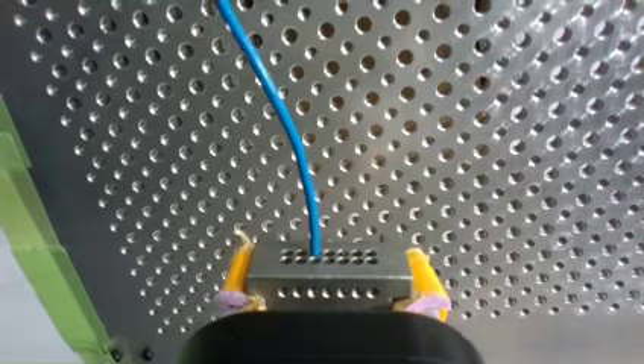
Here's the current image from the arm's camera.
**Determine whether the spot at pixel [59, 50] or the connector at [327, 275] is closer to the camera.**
The connector at [327, 275], by the look of it.

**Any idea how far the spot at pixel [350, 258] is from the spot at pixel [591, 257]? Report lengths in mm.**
Looks like 249mm.

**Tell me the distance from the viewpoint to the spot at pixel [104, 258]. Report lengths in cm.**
Approximately 34.2cm.

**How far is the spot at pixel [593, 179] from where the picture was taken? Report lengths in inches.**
About 10.8in.

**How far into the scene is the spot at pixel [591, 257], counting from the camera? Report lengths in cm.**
Somewhere near 30.1cm.

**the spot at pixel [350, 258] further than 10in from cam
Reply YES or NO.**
NO

